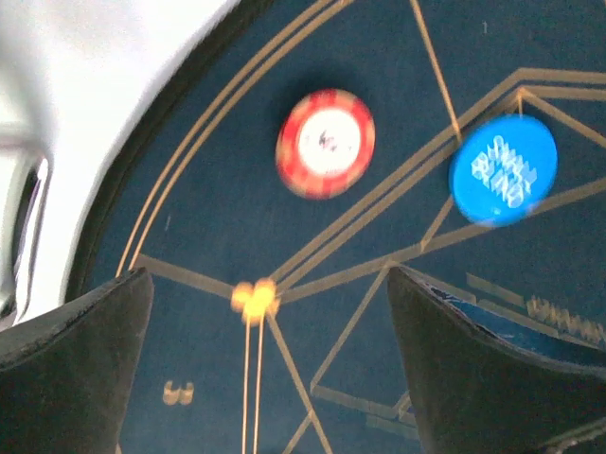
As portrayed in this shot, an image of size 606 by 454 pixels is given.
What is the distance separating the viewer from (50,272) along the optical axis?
189 millimetres

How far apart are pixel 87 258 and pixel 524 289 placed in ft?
0.76

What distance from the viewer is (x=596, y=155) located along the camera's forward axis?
0.687 ft

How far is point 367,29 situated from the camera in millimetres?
170

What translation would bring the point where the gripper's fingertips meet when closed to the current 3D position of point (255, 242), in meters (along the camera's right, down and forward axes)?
(-0.010, -0.010, 0.050)

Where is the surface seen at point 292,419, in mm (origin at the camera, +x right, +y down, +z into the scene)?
(-7, 117, 247)

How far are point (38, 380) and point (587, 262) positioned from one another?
0.860ft

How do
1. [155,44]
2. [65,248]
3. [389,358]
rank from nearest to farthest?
1. [155,44]
2. [65,248]
3. [389,358]

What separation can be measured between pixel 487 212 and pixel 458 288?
47 millimetres

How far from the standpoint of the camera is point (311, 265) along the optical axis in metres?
0.21

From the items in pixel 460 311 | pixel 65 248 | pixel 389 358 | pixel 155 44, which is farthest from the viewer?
pixel 389 358

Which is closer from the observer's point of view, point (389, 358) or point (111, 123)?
point (111, 123)

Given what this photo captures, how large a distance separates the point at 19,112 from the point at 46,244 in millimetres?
61

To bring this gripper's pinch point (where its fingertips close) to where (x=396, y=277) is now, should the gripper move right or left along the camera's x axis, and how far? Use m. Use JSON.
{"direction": "right", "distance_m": 0.045}

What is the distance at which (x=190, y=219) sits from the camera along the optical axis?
189 millimetres

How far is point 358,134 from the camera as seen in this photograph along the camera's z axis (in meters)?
0.18

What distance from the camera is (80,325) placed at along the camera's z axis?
3.56 inches

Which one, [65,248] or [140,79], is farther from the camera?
[65,248]

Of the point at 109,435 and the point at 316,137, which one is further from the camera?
the point at 316,137

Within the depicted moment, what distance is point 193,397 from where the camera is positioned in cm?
22.9

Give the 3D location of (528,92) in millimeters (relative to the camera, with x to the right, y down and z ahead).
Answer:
(102, -61, 191)

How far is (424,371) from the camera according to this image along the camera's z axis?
115 mm

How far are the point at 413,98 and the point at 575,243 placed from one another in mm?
125

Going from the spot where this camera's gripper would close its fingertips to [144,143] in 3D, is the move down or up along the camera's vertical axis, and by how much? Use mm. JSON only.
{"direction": "up", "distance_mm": 55}

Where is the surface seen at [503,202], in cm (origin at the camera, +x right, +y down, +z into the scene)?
(9.7, -1.2, 20.5)

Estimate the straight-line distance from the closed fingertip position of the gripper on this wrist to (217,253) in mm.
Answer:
56

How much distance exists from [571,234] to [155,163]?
8.48 inches
